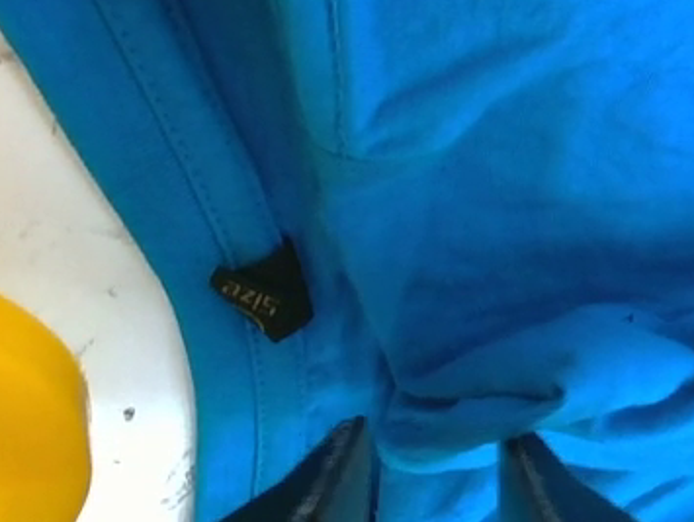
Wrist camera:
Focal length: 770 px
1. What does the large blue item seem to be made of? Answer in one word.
Fabric
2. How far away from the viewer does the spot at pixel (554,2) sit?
Approx. 10.1 cm.
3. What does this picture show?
A blue garment or cloth with a small dark tag lies on a white surface beside a rounded yellow object, with the dark tips of a gripper at the bottom edge.
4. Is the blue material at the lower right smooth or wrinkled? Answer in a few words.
Wrinkled and bunched up
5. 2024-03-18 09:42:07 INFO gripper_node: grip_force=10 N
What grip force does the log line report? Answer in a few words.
10 N
